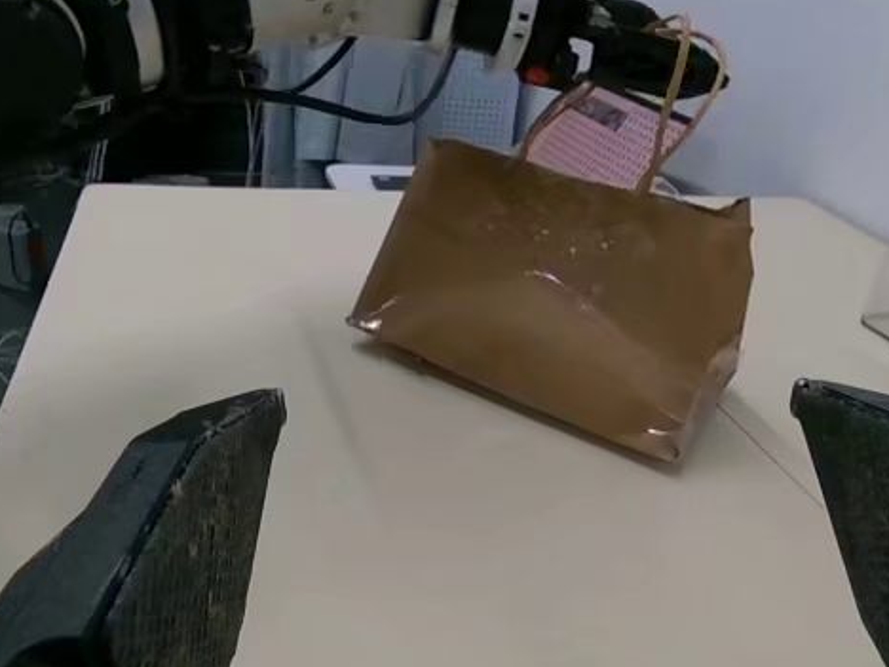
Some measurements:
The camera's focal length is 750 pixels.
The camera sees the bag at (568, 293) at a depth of 39.2 cm.
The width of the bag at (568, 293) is 12.5 cm.
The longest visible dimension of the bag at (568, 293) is 19.7 cm.
